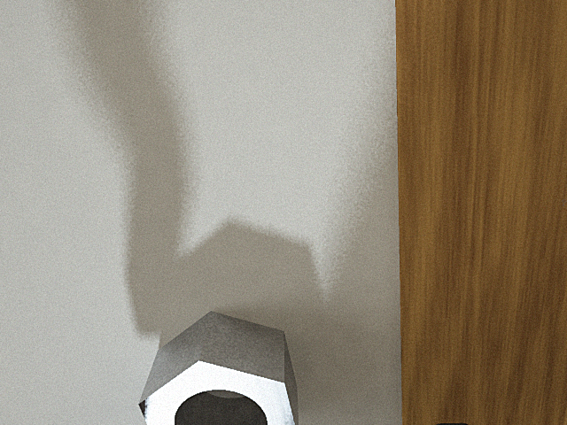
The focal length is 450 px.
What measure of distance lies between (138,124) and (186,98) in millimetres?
11

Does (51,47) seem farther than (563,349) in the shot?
No

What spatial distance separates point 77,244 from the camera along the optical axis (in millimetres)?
100

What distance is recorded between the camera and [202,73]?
3.34 inches

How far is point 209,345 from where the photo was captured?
0.097 metres

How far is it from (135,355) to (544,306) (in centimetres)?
10.0

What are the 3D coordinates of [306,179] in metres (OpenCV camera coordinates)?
(0.005, -0.007, 0.094)

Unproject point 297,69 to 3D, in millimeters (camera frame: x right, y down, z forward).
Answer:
(3, -27, 85)

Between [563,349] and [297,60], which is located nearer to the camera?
[297,60]

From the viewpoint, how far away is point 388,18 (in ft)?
0.266

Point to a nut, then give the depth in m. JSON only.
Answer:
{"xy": [222, 366], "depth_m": 0.093}

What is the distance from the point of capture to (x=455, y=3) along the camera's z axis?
0.259 feet

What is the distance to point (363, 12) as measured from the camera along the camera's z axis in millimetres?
81

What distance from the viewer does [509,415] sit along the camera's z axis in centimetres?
12.1

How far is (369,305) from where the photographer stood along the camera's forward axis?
10.7 cm

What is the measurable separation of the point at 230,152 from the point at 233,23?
0.024 meters

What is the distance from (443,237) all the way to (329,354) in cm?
4.1
